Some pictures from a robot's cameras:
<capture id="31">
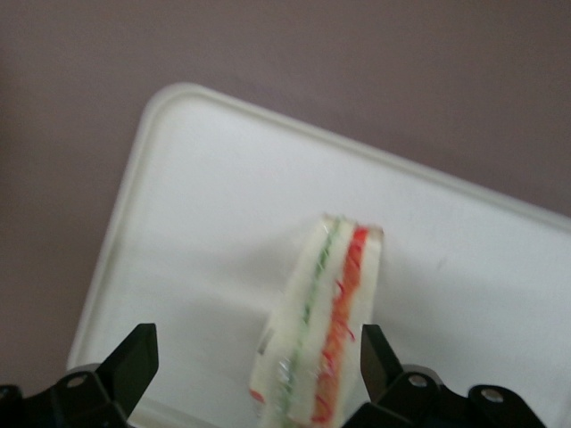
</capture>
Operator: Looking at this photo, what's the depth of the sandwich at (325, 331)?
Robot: 22.4 centimetres.
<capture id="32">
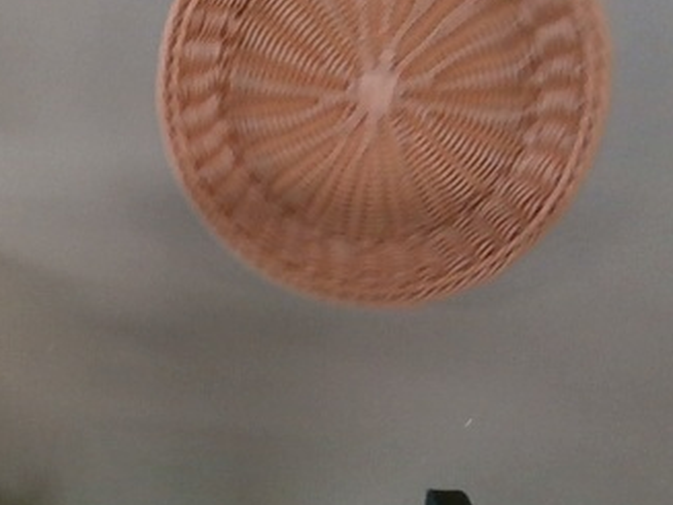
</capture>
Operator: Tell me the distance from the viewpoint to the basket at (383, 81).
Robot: 57.1 centimetres.
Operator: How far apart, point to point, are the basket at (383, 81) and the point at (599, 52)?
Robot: 14.2 centimetres.
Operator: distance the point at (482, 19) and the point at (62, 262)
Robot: 37.2 centimetres.
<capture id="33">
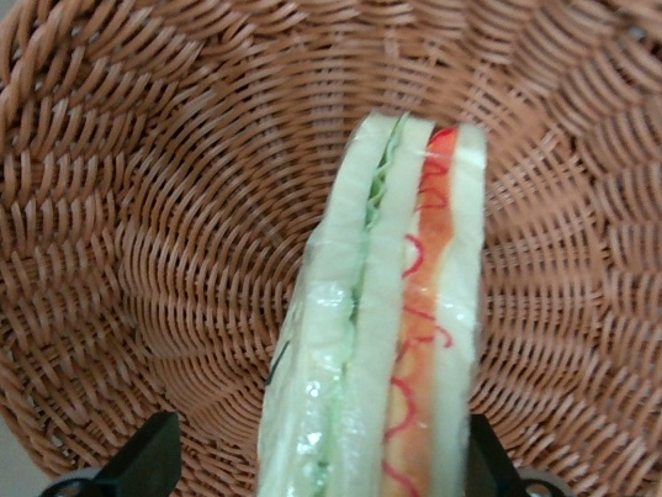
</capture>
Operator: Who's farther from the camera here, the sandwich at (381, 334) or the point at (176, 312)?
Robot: The point at (176, 312).
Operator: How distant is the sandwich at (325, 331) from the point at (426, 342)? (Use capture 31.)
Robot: 8.6 centimetres.
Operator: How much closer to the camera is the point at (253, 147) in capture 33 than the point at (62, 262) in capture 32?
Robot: 43.5 centimetres.
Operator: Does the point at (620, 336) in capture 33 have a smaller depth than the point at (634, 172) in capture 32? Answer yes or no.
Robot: Yes.
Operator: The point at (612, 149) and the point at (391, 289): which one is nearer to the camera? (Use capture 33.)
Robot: The point at (391, 289).
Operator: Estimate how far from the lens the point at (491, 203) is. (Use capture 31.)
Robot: 24.4 centimetres.
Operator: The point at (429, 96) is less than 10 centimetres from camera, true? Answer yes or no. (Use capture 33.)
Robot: No.
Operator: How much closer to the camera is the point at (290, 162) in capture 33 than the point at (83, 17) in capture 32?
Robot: 37.7 centimetres.
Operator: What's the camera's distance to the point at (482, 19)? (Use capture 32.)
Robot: 55.5 centimetres.
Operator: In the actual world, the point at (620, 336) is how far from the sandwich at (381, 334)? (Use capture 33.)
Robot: 12.7 centimetres.
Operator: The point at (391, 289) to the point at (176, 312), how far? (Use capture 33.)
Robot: 12.6 centimetres.
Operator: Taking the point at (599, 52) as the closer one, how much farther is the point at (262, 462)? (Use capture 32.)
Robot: 16.0 centimetres.
